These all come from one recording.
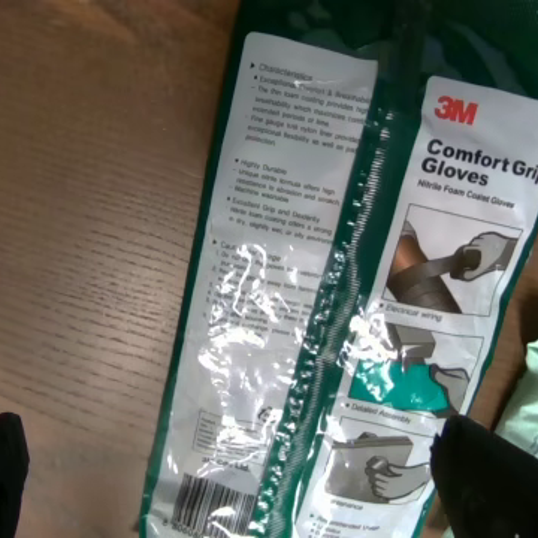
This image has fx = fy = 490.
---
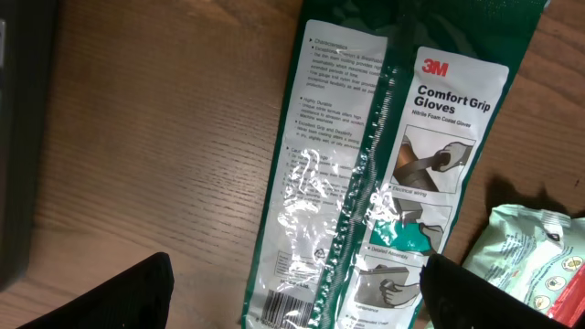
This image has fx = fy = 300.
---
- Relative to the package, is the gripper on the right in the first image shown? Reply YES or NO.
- NO
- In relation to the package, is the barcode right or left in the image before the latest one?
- left
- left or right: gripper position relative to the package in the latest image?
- left
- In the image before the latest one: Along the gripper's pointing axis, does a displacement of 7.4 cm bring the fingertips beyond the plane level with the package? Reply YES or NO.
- NO
